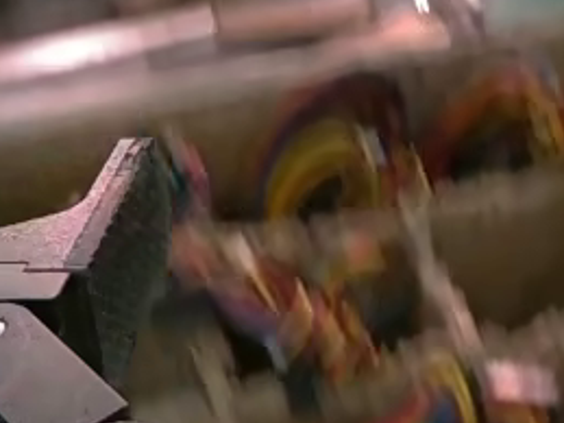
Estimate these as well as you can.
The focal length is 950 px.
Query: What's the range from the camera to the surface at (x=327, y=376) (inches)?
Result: 13.6 in
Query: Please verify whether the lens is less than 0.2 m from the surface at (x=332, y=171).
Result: no
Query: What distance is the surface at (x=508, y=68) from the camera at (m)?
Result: 0.452 m
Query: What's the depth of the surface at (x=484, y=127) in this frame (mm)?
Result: 448 mm
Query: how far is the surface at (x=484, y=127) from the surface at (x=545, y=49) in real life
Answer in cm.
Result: 5.5 cm
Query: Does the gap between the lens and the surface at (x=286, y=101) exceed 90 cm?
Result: no
